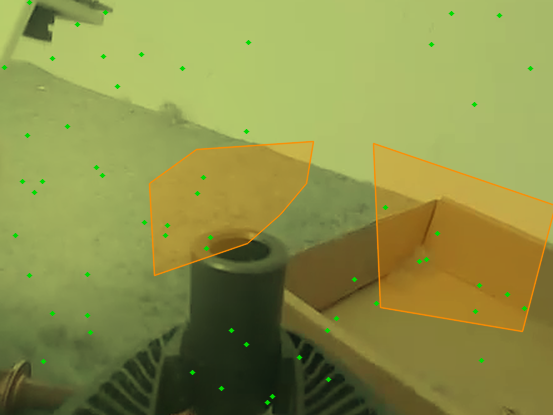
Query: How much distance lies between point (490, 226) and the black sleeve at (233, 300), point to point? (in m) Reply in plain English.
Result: Straight-line distance, point (490, 226) to the black sleeve at (233, 300): 0.25 metres.
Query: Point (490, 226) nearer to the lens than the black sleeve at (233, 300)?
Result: no
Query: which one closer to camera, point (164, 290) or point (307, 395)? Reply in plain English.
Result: Measured from the camera, the closer of point (164, 290) and point (307, 395) is point (307, 395).
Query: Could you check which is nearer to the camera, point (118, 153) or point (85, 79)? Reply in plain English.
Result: Checking point (118, 153) against point (85, 79), the one with less depth is point (118, 153).
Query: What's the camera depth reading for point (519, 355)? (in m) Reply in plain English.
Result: Relative to the camera, point (519, 355) sits at a depth of 0.29 metres.
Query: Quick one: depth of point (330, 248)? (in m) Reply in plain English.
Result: The depth of point (330, 248) is 0.30 metres.
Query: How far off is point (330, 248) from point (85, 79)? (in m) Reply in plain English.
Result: The direct distance between point (85, 79) and point (330, 248) works out to 0.46 metres.
